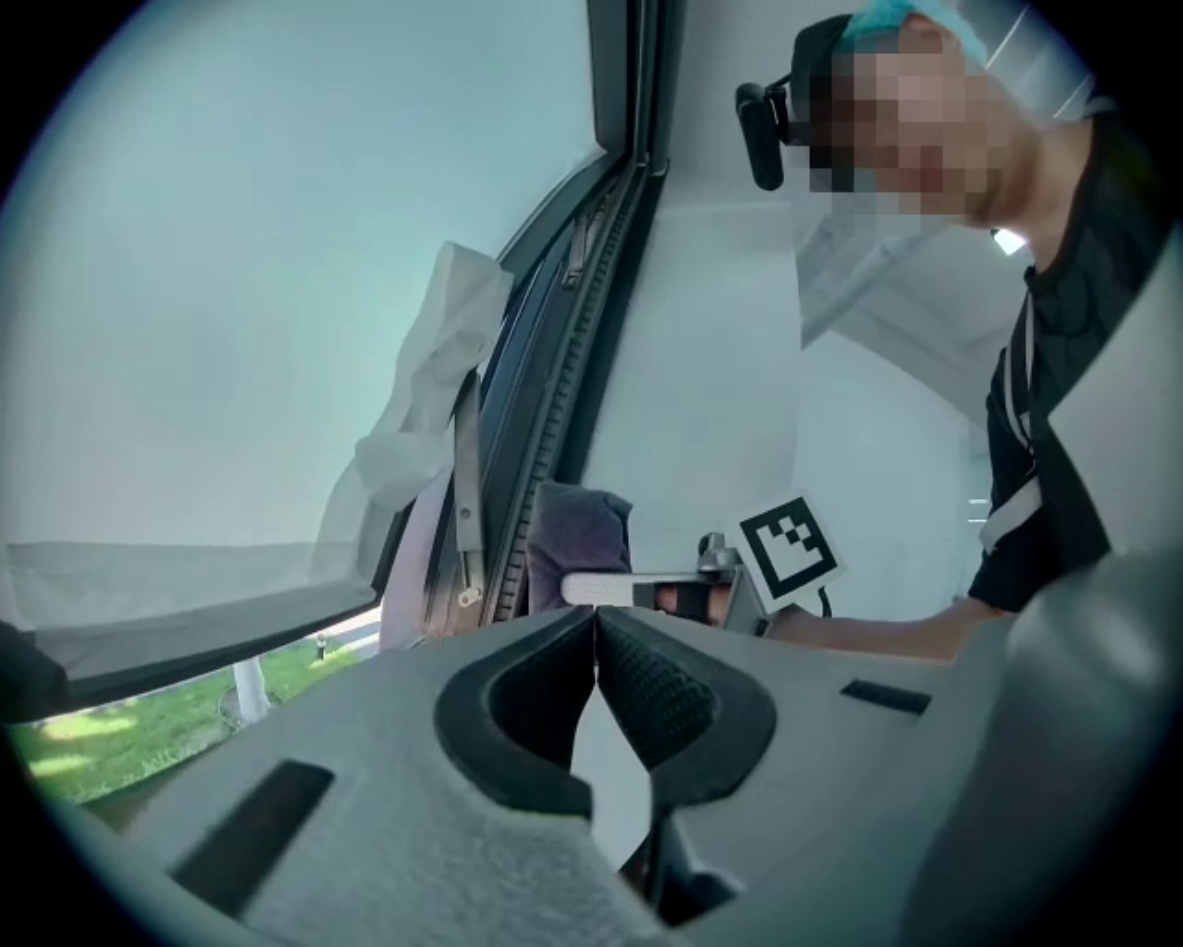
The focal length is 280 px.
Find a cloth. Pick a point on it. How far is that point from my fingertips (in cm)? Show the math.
Where the fingertips would meet: at (610, 597), depth ≈ 11.0 cm
Cloth: at (577, 528), depth ≈ 20.3 cm
Forward = object depth − fingertip depth = 20.3 − 11.0 = 9.3 cm
Right of the fingertips ≈ -1.8 cm
Down from the fingertips ≈ -1.0 cm
Straight-line distance = √(forward² + right² + down²) = √(9.3² + (-1.8)² + (-1.0)²) = 9.5 cm
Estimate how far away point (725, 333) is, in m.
0.343
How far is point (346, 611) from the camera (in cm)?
21.6
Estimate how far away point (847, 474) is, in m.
1.060
